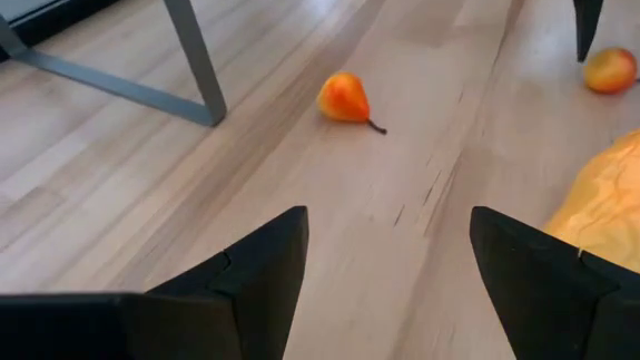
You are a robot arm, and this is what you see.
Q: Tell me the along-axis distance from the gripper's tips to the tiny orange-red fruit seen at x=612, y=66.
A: 16.2 centimeters
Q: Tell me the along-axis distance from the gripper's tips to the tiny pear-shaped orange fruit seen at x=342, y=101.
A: 13.7 centimeters
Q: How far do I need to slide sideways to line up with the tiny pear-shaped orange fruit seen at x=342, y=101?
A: Left 2.2 centimeters
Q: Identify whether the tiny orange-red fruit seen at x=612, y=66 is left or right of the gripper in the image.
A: Right
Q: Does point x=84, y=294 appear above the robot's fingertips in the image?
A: No
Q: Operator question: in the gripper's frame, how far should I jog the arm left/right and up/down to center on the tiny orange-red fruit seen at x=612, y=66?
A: Right 16.6 centimeters and up 3.4 centimeters
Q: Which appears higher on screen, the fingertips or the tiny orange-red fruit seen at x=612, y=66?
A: The tiny orange-red fruit seen at x=612, y=66
